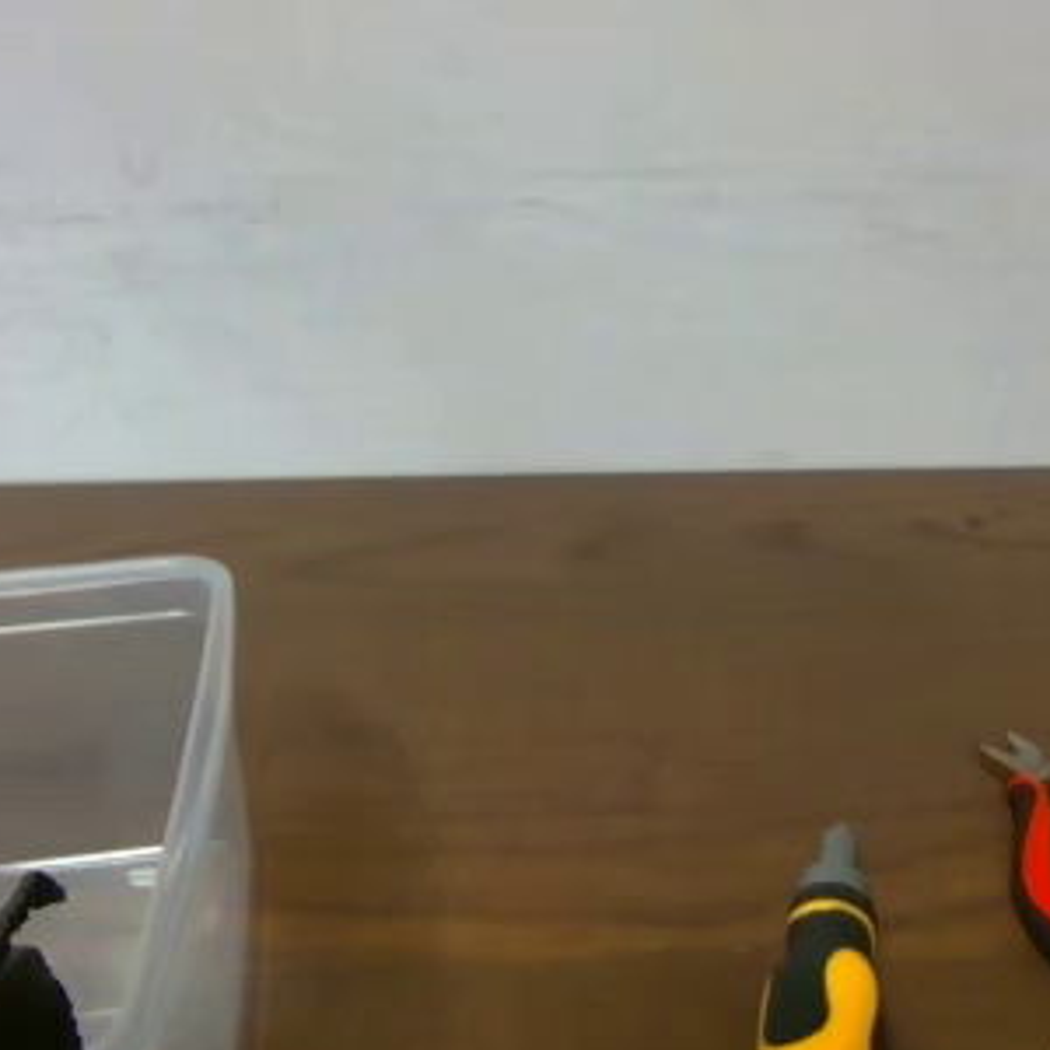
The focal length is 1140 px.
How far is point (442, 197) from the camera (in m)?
0.535
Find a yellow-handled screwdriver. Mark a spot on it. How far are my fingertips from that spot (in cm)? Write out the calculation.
Where the fingertips would meet: at (603, 1042), depth: about 9.5 cm
Yellow-handled screwdriver: at (813, 1020), depth: about 26.6 cm
Forward = object depth - fingertip depth = 26.6 - 9.5 = 17.1 cm
Right of the fingertips: about 4.9 cm
Down from the fingertips: about 5.8 cm
Total distance = sqrt(forward^2 + right^2 + down^2) = sqrt(17.1^2 + 4.9^2 + 5.8^2) = 18.7 cm
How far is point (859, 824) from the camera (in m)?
0.371
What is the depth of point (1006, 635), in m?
0.469
